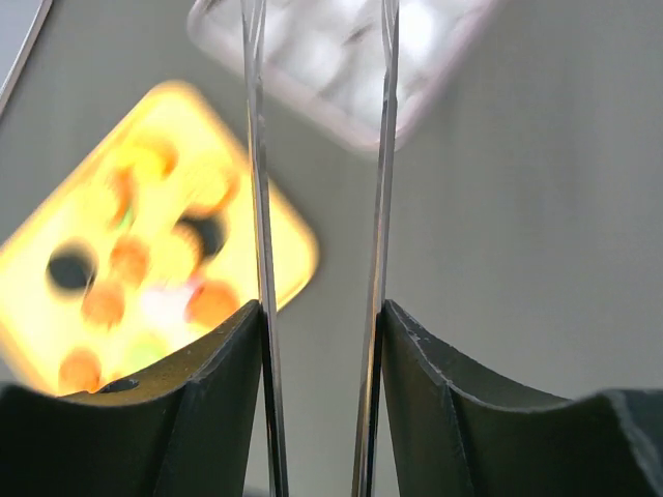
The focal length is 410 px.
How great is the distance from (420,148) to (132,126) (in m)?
0.258

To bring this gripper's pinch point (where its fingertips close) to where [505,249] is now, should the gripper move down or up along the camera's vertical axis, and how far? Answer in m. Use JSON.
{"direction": "up", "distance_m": 0.022}

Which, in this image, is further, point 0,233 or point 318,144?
point 0,233

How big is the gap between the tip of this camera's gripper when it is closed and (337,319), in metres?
0.199

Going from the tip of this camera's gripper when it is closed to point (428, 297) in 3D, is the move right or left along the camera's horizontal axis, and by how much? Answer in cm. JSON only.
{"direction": "right", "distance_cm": 8.2}

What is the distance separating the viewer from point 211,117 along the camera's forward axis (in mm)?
356

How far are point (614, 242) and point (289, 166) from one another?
0.858 feet

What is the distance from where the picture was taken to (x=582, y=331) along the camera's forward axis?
0.309 meters

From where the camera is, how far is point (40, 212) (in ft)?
1.269

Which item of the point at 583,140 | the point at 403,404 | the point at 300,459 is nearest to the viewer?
the point at 403,404

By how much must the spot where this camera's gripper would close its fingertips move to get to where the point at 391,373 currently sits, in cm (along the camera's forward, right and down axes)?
(-2.6, 2.2, 1.7)

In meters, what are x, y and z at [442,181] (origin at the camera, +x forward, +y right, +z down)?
(0.324, 0.089, -0.056)

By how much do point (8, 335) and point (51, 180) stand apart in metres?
0.160

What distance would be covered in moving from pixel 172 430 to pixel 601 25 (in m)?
0.380

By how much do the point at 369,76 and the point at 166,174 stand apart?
0.197 m

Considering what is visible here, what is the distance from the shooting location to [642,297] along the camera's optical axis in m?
0.300

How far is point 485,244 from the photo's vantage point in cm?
32.0

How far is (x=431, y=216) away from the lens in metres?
0.326

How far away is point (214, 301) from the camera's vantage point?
1.176 ft

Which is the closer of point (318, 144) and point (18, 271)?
point (318, 144)

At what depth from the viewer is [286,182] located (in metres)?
0.347

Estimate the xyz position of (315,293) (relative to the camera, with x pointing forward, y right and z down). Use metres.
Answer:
(0.347, -0.014, 0.035)

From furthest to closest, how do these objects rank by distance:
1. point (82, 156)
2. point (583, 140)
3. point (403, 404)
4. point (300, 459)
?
1. point (82, 156)
2. point (300, 459)
3. point (583, 140)
4. point (403, 404)

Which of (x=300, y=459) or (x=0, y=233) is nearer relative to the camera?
(x=300, y=459)

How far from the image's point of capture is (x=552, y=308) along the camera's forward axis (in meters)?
0.312

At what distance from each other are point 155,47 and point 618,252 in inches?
16.70

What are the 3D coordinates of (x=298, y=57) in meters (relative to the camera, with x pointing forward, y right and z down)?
(0.324, -0.026, -0.156)
